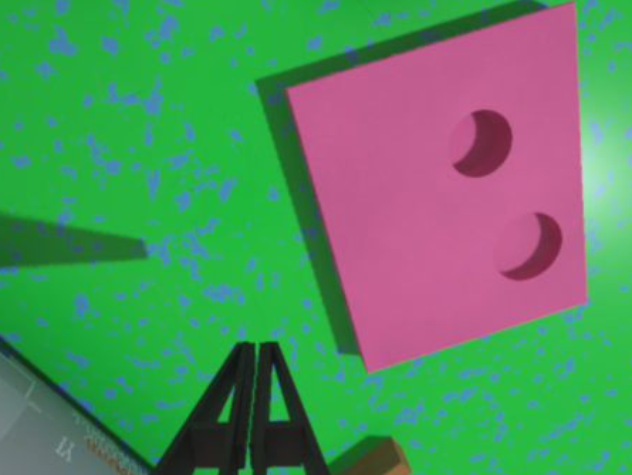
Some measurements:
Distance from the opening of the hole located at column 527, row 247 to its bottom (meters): 0.006
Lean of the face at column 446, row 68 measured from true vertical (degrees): 90
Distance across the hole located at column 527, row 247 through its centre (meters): 0.029
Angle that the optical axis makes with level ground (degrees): 67
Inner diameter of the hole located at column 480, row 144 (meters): 0.024
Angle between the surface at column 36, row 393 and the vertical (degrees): 19
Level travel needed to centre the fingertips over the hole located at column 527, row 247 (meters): 0.107
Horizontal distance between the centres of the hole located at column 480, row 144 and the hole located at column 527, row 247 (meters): 0.048
